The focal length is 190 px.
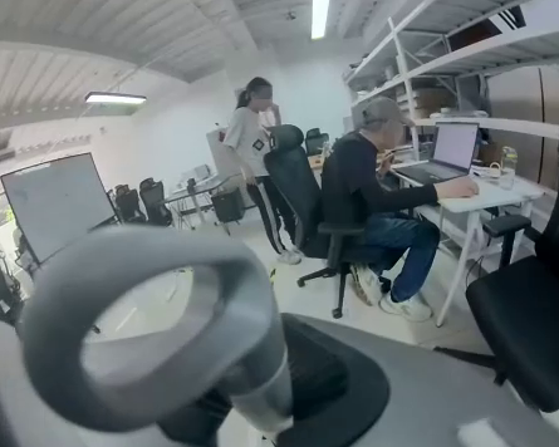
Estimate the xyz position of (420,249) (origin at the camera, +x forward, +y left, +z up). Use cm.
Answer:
(84.3, -71.5, -13.0)

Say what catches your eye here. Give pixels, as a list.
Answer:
- grey ring grip (153, 332)

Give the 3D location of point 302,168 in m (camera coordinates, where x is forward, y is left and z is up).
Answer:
(1.193, -0.147, 0.352)

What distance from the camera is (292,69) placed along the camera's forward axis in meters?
2.812

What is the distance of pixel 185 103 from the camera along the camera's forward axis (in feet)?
10.454

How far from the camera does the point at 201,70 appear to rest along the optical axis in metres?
2.934

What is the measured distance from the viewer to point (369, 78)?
249.8 cm

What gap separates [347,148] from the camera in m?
0.825

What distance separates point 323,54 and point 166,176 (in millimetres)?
4001

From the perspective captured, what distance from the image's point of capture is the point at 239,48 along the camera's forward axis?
262.6 centimetres

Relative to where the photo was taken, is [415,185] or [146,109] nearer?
[415,185]

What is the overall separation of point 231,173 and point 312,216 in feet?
8.058

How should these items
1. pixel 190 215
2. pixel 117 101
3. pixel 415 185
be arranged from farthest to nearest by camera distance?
pixel 190 215, pixel 117 101, pixel 415 185

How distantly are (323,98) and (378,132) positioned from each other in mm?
2805

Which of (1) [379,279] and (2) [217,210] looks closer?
(1) [379,279]

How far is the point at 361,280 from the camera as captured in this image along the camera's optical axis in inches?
44.80

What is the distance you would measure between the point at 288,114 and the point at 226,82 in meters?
1.333

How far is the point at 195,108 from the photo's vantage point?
3.209 metres
